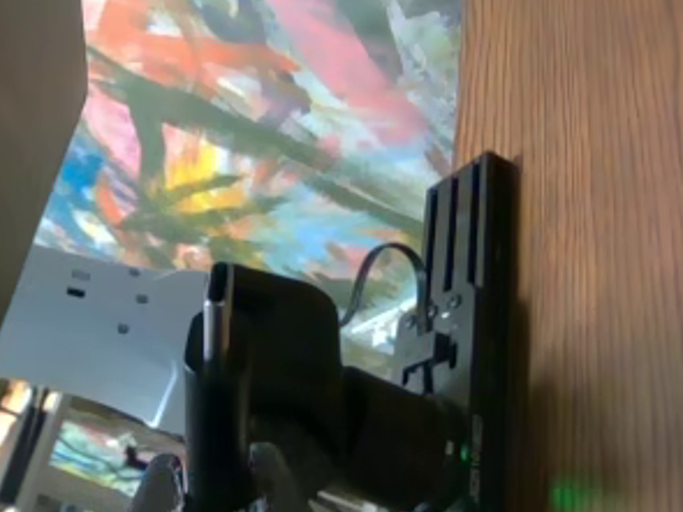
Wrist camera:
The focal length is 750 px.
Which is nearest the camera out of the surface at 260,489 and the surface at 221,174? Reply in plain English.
Out of the surface at 260,489 and the surface at 221,174, closest to the camera is the surface at 260,489.

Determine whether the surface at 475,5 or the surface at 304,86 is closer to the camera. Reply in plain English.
When the surface at 475,5 and the surface at 304,86 are compared by distance to the camera, the closer is the surface at 475,5.

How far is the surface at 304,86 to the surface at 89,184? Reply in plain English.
Straight-line distance, the surface at 304,86 to the surface at 89,184: 484 mm.

